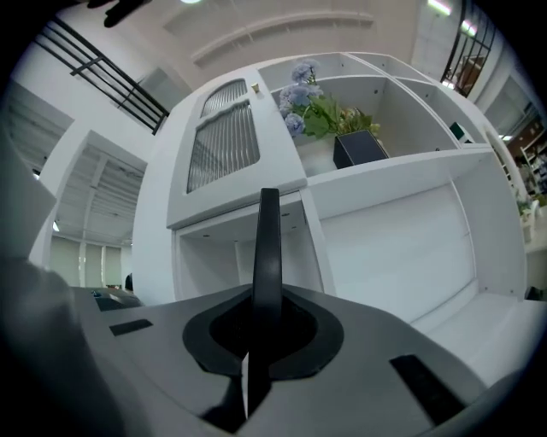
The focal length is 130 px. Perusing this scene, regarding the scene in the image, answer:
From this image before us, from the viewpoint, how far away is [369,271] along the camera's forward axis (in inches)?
12.80

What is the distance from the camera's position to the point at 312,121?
237 mm

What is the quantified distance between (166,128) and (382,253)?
7.931 feet

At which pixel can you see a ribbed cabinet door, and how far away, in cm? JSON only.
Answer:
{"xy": [223, 143], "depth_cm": 25.6}

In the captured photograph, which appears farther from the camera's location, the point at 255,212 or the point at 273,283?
the point at 255,212

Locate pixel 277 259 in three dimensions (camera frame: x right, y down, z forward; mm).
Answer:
(3, 27, 83)

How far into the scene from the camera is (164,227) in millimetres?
669

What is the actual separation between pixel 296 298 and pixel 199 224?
0.730 ft

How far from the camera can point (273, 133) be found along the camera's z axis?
0.211 metres

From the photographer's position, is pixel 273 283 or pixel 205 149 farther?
pixel 205 149

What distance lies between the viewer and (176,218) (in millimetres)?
236

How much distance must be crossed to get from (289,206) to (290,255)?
0.242 m

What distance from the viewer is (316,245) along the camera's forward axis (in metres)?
0.163

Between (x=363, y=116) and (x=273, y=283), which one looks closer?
(x=273, y=283)

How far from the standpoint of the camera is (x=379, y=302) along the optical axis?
11.38 inches

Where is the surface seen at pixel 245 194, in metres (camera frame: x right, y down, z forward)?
(-0.041, -0.038, 0.195)

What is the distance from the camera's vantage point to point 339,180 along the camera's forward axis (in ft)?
0.590

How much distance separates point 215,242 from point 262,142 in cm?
29.0
